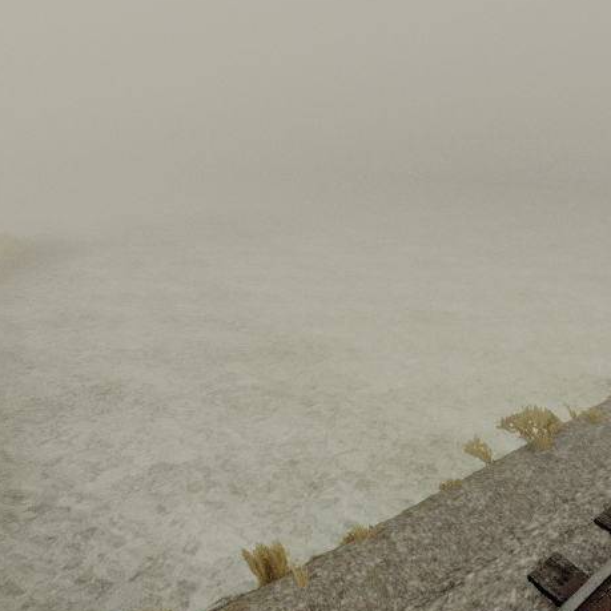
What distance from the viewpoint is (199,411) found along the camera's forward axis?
29.8 feet

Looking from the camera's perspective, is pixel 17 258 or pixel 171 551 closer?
pixel 171 551

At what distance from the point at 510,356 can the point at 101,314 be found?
1272 cm

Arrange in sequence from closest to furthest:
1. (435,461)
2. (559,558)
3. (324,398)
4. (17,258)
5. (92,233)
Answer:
(559,558) → (435,461) → (324,398) → (17,258) → (92,233)

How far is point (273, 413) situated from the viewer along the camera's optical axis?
9.12 m

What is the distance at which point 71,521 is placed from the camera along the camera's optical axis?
6.39m

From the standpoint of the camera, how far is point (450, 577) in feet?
15.1

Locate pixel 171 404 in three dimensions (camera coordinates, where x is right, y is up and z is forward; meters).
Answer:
(-2.85, -2.12, 9.34)

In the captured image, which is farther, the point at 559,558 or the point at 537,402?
the point at 537,402

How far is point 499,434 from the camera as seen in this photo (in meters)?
8.12

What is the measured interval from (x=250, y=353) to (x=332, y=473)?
5006 mm

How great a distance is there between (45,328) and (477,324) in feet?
44.7

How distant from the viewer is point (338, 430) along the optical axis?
861cm

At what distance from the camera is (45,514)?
650cm

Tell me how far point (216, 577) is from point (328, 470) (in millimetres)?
2547

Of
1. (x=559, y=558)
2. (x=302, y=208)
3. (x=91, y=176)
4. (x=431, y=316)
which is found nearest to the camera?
(x=559, y=558)

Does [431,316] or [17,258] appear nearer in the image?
[431,316]

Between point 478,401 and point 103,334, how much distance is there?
10.3 metres

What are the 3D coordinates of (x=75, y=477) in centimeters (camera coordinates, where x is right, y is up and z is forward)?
(-374, -281, 723)

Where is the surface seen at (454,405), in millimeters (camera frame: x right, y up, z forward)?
(3476, -2311, 9613)
